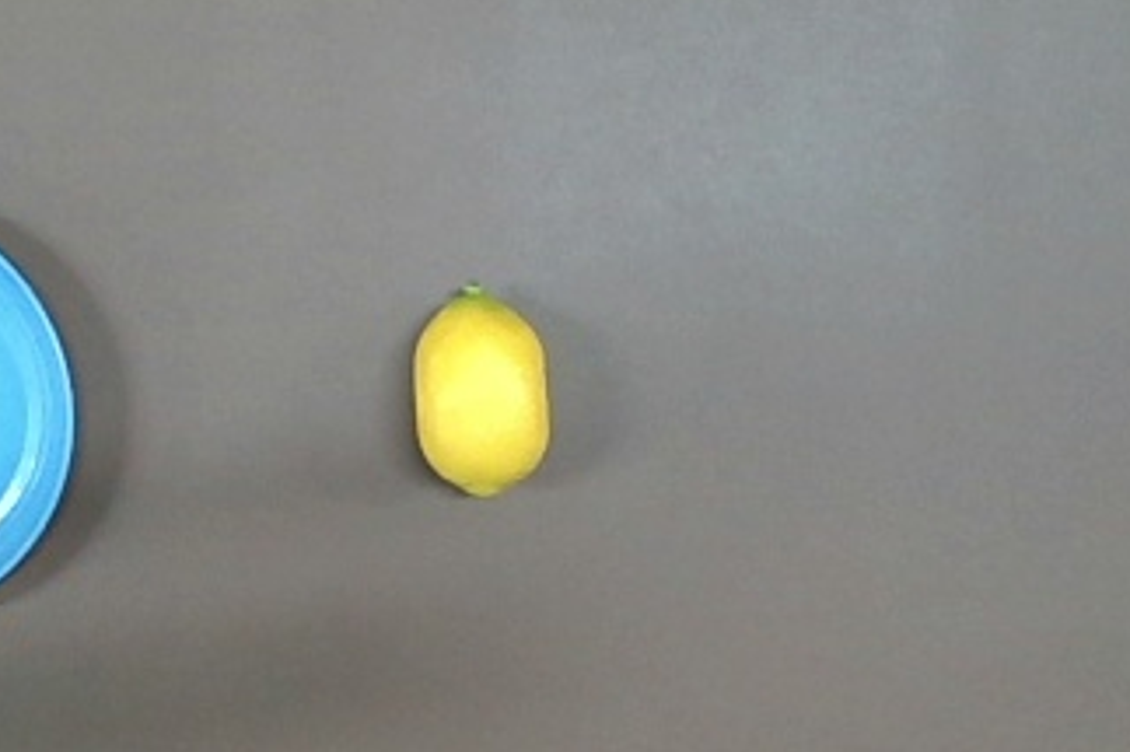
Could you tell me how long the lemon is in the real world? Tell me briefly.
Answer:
9.2 centimetres.
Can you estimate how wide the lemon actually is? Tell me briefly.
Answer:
I'd estimate 5.6 centimetres.
